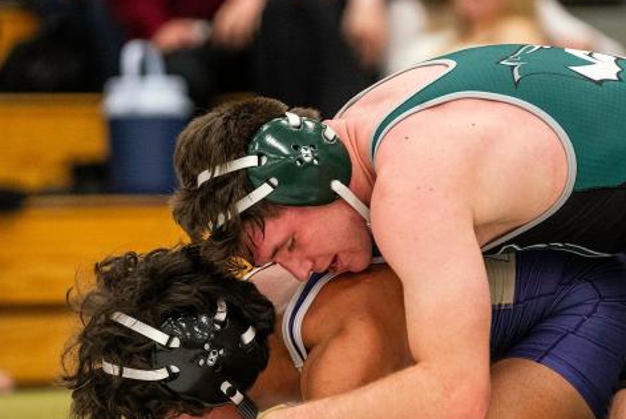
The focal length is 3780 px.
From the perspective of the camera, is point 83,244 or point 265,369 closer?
point 265,369

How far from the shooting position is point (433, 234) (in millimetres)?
4732

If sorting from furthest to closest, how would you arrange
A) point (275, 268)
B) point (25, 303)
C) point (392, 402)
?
point (25, 303), point (275, 268), point (392, 402)

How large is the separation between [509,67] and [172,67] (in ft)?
19.1

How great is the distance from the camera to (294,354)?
17.3ft

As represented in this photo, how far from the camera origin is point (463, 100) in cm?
511

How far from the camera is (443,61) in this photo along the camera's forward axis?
535 centimetres

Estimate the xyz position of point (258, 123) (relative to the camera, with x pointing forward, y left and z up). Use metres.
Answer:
(5.15, 0.07, 0.12)

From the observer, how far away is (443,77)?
17.0ft

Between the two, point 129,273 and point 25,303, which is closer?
point 129,273

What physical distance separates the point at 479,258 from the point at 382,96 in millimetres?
609

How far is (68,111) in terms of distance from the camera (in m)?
11.5

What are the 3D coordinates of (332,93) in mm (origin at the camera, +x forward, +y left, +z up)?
(10821, -57, 331)

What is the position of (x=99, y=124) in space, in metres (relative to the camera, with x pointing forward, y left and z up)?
(11.55, 0.65, 0.26)

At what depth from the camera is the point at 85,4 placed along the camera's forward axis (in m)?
11.8

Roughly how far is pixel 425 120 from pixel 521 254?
70 centimetres

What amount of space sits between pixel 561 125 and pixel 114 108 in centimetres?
580

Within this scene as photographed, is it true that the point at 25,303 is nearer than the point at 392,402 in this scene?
No

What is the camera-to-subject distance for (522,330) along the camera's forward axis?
559 cm

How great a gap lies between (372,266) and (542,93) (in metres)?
0.36

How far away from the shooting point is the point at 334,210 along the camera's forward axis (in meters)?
5.07

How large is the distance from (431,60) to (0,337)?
525 centimetres

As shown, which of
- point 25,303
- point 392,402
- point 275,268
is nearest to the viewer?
point 392,402
